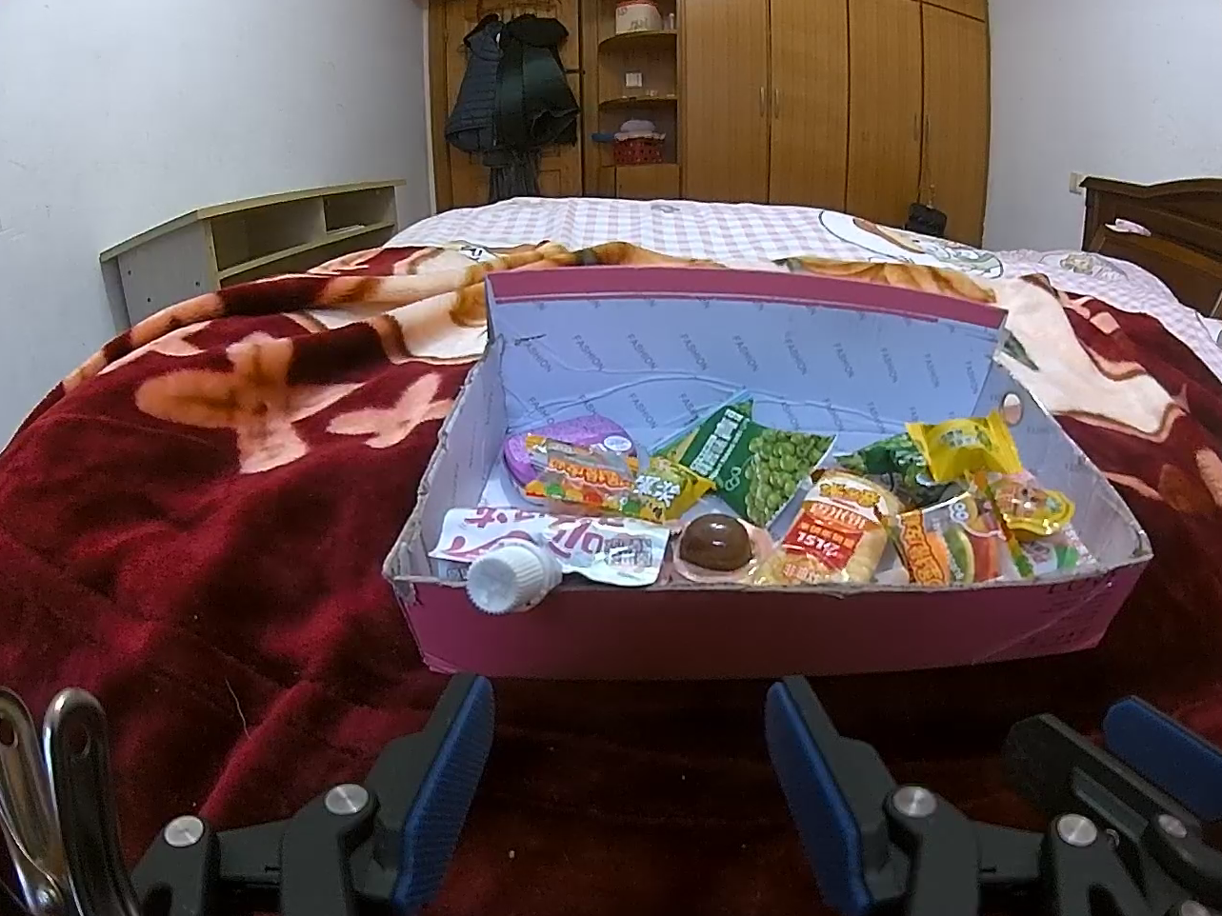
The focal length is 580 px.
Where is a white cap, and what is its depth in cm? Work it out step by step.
Location: (508, 580)
Edges: (495, 547), (531, 607)
Apparent span = √((531 − 495)² + (607 − 547)²) = 70 px
Physical span ≈ 1.7 cm
Distance from the camera = focal length × physical span ÷ apparent span = 580 × 1.7 ÷ 70 = 14.1 cm
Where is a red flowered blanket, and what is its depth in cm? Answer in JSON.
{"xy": [222, 504], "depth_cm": 23.5}
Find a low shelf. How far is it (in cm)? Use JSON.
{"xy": [270, 242], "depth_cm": 127.1}
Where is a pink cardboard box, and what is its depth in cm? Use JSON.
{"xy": [744, 637], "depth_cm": 16.9}
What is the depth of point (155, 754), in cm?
14.3
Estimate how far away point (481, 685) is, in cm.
11.1
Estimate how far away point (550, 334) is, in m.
0.275
